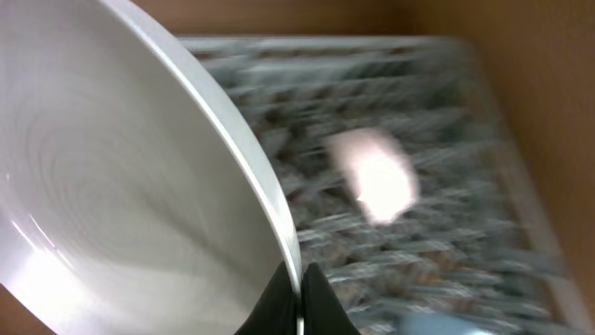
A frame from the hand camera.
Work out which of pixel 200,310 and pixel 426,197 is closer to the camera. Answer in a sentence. Looking at pixel 200,310 and pixel 426,197, the camera sits closer to pixel 200,310.
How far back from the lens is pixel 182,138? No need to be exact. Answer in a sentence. Pixel 182,138 has a depth from the camera of 93 mm.
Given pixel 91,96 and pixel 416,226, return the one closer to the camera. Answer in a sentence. Depth-wise, of pixel 91,96 and pixel 416,226, the nearer is pixel 91,96.
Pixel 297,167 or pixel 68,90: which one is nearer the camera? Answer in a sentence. Out of pixel 297,167 and pixel 68,90, closest to the camera is pixel 68,90.
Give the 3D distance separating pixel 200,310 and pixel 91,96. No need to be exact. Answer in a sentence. Going straight from pixel 200,310 to pixel 91,96 covers 96 mm.
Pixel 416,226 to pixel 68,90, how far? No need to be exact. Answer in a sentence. The distance separating pixel 416,226 and pixel 68,90 is roughly 416 mm.
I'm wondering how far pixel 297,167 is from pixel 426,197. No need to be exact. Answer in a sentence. The 3D distance between pixel 426,197 and pixel 297,167 comes to 195 mm.
